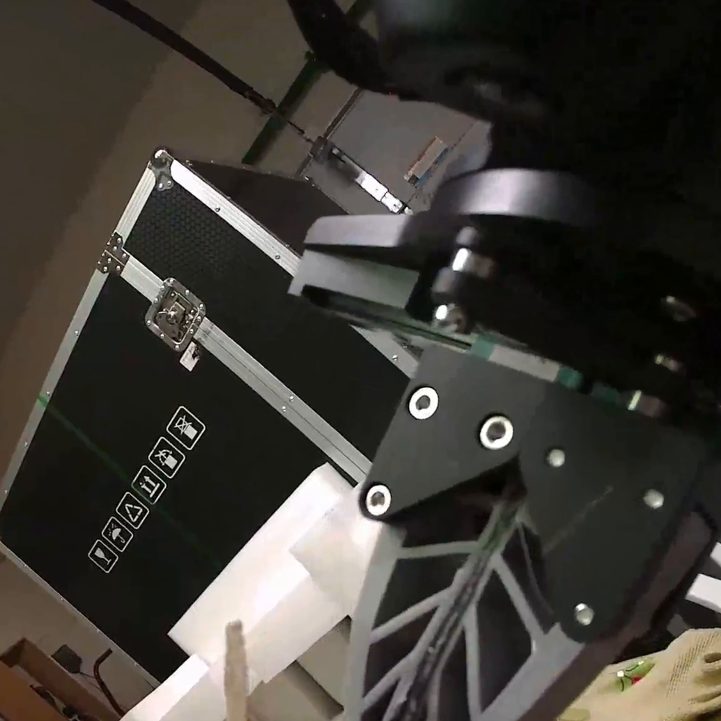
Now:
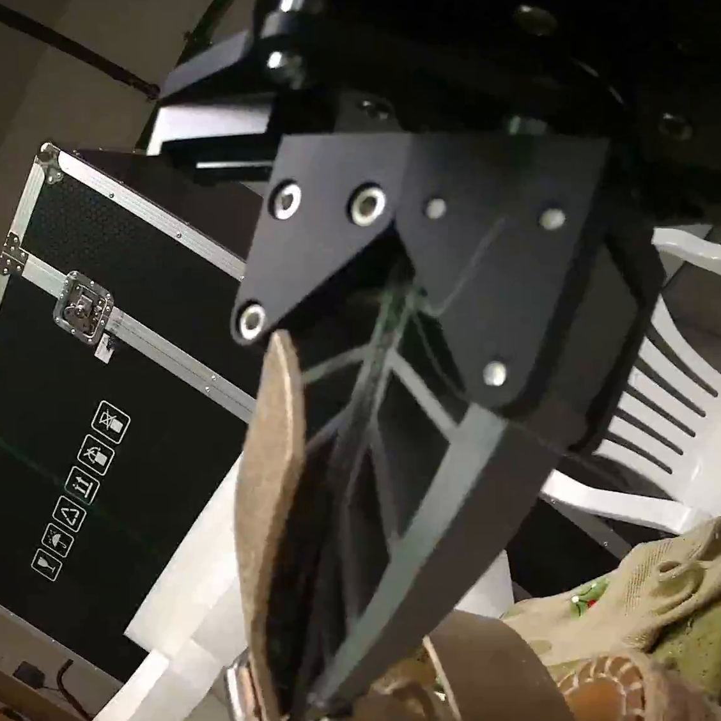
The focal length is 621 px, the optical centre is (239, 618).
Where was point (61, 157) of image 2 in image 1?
[173, 166]
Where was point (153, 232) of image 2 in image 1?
[253, 250]
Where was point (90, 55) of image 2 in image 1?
[210, 63]
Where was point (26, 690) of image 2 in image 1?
[62, 673]
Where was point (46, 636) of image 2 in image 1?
[92, 625]
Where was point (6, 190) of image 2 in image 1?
[112, 185]
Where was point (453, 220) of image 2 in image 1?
moved
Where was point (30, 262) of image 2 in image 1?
[130, 264]
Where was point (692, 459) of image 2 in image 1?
out of view
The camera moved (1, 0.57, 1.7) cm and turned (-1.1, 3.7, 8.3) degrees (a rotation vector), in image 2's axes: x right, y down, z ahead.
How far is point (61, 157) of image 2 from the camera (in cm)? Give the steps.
Same point in image 1: (173, 166)
Lens distortion: too large to triangulate
Estimated depth ~ 97.0 cm
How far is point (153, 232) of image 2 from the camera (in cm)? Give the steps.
Same point in image 1: (253, 250)
Lens distortion: too large to triangulate
Estimated depth ~ 102.4 cm
